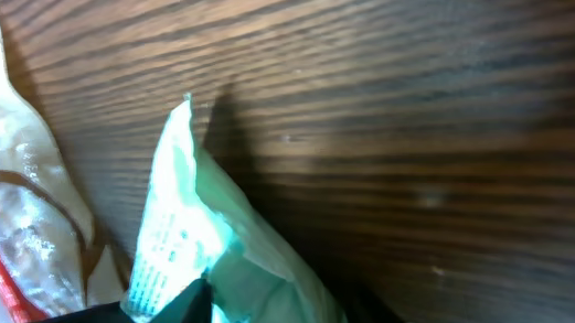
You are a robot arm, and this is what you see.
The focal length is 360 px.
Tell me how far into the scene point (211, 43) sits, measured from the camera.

3.4 inches

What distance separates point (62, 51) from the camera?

4.8 inches

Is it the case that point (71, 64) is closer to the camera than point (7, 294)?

yes

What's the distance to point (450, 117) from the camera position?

2.5 inches

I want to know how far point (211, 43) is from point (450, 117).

2.2 inches

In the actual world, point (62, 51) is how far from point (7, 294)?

5.4 inches

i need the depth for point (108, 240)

6.7 inches

